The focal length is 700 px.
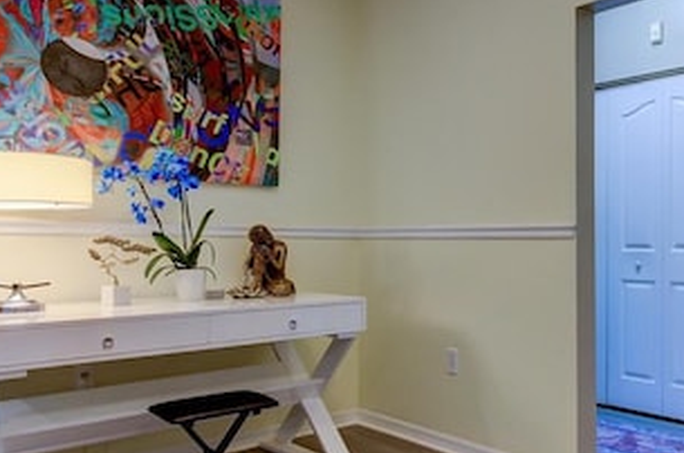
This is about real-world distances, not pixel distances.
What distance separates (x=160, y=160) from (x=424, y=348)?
156 centimetres

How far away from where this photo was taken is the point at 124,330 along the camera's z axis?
266cm

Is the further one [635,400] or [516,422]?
[635,400]

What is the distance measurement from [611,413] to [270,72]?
2798 millimetres

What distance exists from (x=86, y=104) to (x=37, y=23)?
1.18 feet

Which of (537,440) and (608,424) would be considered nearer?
(537,440)

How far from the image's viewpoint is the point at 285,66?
12.5 ft

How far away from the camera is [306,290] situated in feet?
12.7

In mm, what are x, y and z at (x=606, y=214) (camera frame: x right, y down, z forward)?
(1673, -77, 4189)

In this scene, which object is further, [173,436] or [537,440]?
[173,436]

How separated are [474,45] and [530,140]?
607 mm

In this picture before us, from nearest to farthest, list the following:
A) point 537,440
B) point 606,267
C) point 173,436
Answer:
point 537,440 → point 173,436 → point 606,267

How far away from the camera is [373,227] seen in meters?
3.98

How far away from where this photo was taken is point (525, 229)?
9.83 ft

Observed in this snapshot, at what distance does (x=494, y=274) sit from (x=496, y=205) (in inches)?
12.8

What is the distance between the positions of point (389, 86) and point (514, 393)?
180cm

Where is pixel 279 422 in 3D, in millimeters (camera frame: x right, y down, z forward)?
(-295, 1008, 3740)

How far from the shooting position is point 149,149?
3360mm

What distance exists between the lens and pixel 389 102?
3862mm

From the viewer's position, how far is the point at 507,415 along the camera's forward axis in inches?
122

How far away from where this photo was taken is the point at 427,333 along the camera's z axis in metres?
3.58

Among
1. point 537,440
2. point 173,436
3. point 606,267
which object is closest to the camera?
point 537,440

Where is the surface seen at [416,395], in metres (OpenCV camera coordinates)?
(0.40, 0.88, 3.64)
